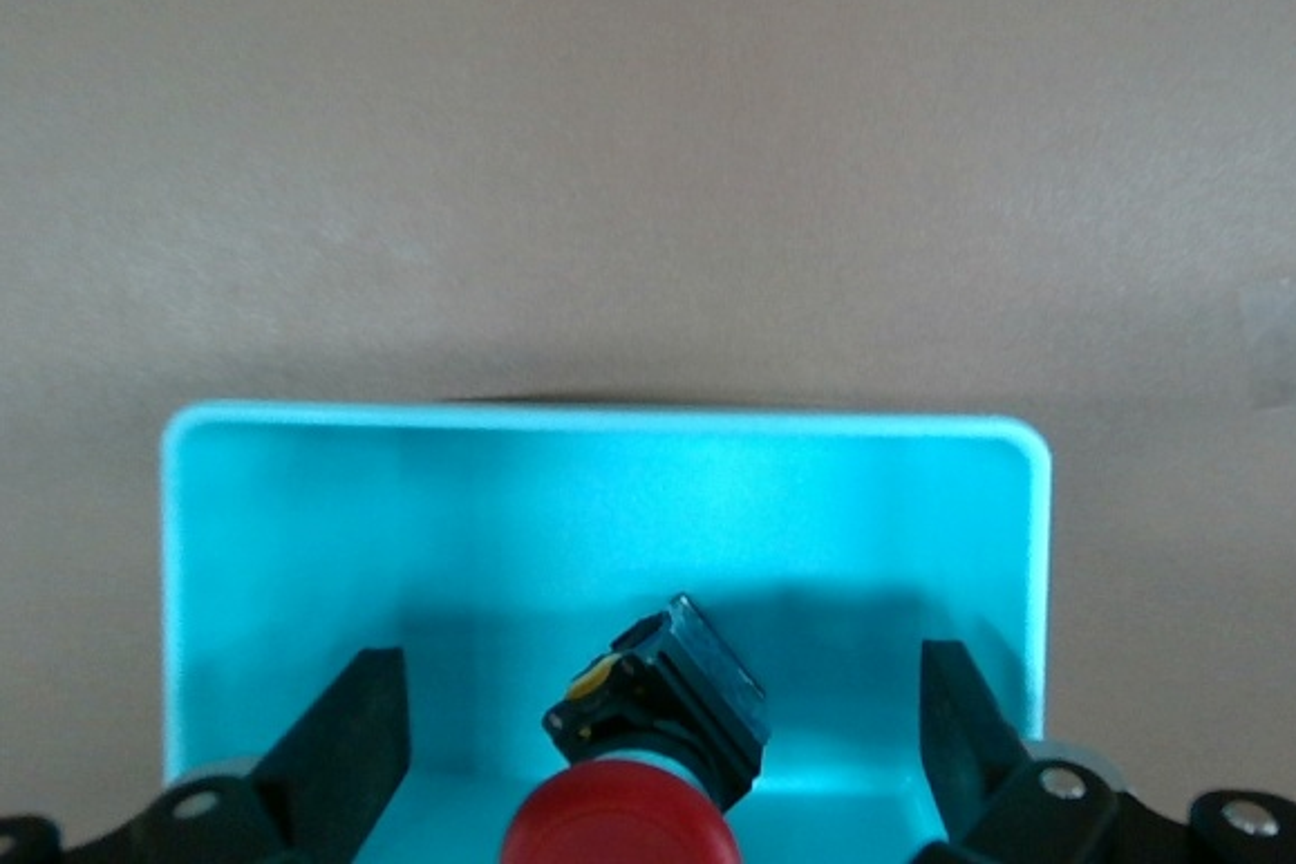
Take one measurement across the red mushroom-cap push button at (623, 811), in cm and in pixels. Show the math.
Real span ≈ 3.1 cm
Endpoints: (520, 811), (717, 811)
Span in the image = 717 - 520 = 197 px
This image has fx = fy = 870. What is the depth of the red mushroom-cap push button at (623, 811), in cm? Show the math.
Distance = focal length × real span / span in the image = 870 × 3.1 / 197 = 13.7 cm
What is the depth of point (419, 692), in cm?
20.8
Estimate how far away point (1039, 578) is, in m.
0.135
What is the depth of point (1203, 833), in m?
0.095
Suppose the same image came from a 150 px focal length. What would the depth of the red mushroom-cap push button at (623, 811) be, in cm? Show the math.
Distance = focal length × real span / span in the image = 150 × 3.1 / 197 = 2.4 cm
